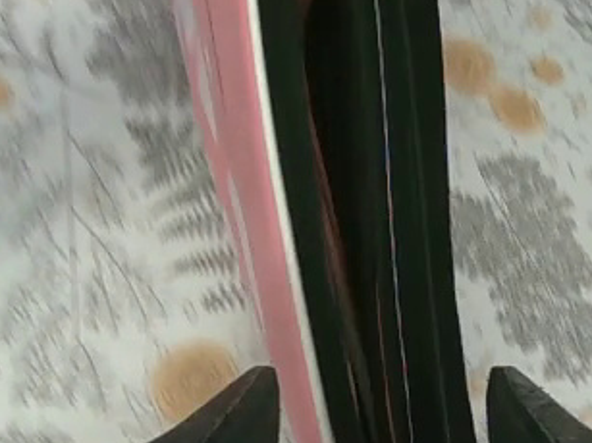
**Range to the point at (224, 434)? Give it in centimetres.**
10.6 cm

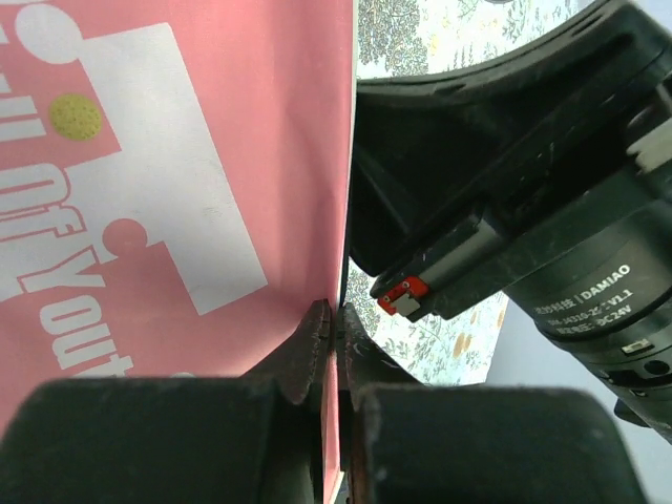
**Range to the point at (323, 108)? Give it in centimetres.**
12.6 cm

